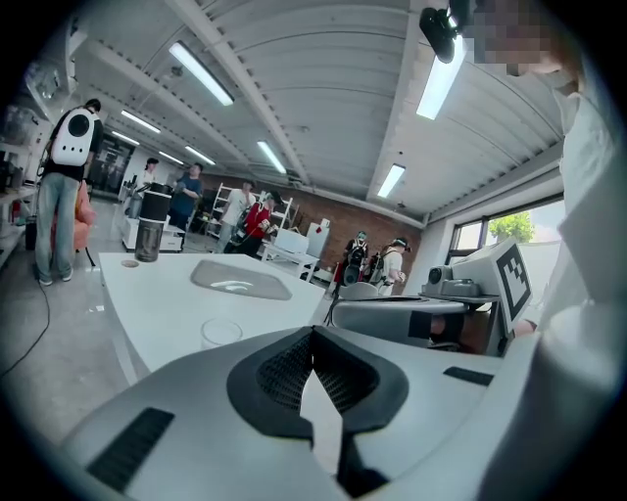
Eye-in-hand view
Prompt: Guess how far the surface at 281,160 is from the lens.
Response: Approx. 3.59 m.

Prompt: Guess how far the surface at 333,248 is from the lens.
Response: Approx. 4.30 m.

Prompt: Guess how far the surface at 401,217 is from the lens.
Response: Approx. 3.62 m.

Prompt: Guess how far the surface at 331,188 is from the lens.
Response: Approx. 4.34 m.

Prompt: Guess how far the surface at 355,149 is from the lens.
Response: Approx. 2.36 m.

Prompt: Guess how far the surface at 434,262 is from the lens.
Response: Approx. 2.80 m.

